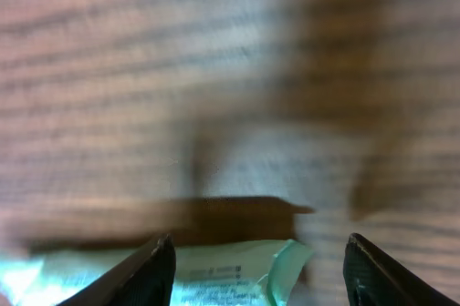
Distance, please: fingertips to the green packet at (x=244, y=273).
It's 0.4 inches.
